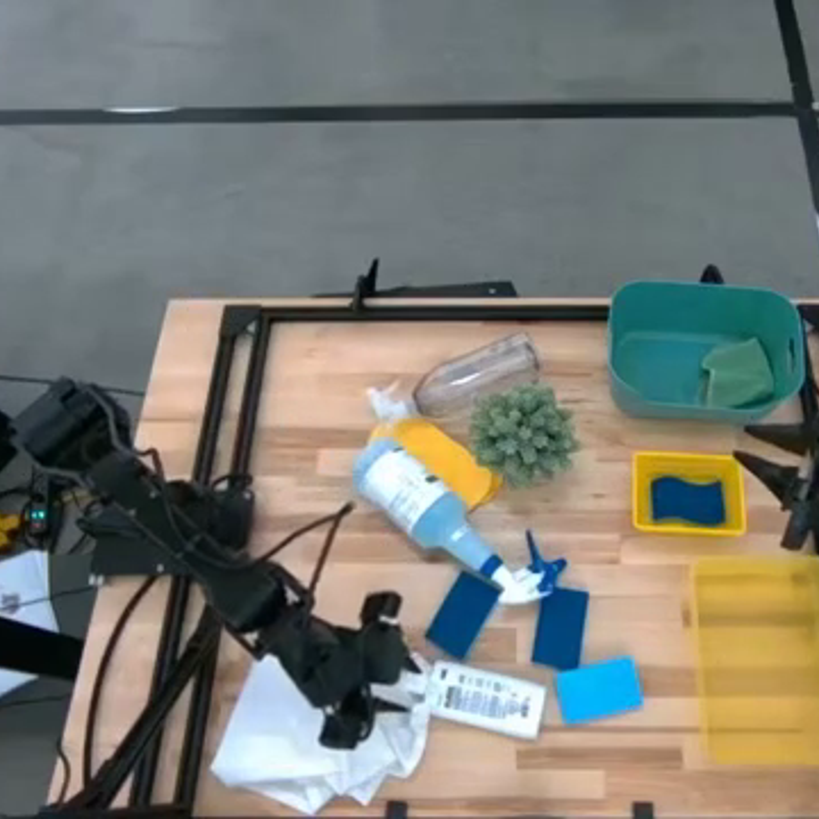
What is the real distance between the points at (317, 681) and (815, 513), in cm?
51.6
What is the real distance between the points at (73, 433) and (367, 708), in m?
0.423
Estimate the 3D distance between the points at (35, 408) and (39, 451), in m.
0.041
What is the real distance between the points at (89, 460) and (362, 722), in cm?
39.7
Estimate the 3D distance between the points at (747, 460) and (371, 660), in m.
0.458
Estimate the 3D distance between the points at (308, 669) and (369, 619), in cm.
17.3
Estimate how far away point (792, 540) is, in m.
0.718
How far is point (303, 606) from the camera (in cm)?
75.2
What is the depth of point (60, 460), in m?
0.689
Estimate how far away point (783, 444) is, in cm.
79.9
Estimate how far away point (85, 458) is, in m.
0.716
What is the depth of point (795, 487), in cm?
74.3
